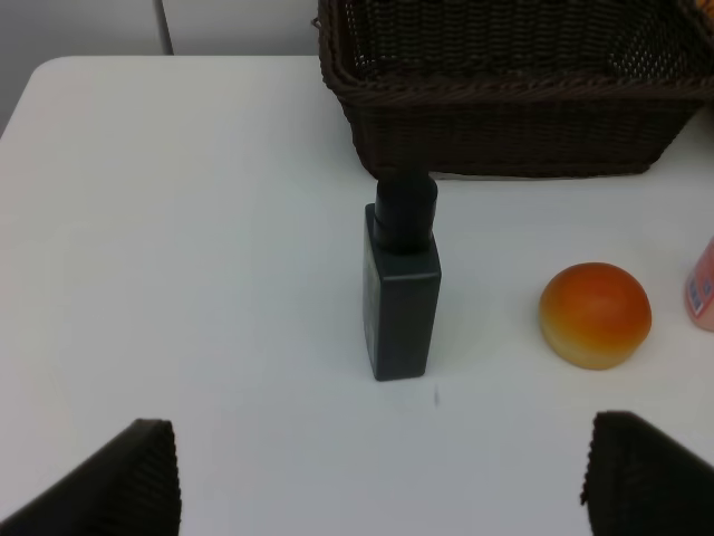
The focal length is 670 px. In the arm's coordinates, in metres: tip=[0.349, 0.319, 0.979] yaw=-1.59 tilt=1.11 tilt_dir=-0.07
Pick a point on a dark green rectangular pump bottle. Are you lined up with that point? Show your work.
Dark green rectangular pump bottle: pixel (402, 285)
Going straight down, the gripper lands: below the picture
Gap right in the picture ≈ 0.032 m
Gap up in the picture ≈ 0.160 m
Picture right, in the arm's axes = (cos(yaw), sin(yaw)) = (cos(-1.59), sin(-1.59)) = (-0.019, -1.000)
Picture up, in the arm's axes = (-sin(yaw), cos(yaw)) = (1.000, -0.019)
Move = gap right × picture right + gap up × picture up = 0.032 × (-0.019, -1.000) + 0.160 × (1.000, -0.019) = (0.159, -0.035) m
Goal = tip + move = (0.349, 0.319) + (0.159, -0.035) = (0.508, 0.284) m
Distance to move = √(0.159² + (-0.035)²) = 0.163 m
Lined up (within 0.02 m)? 0.163 ≥ 0.02, so no
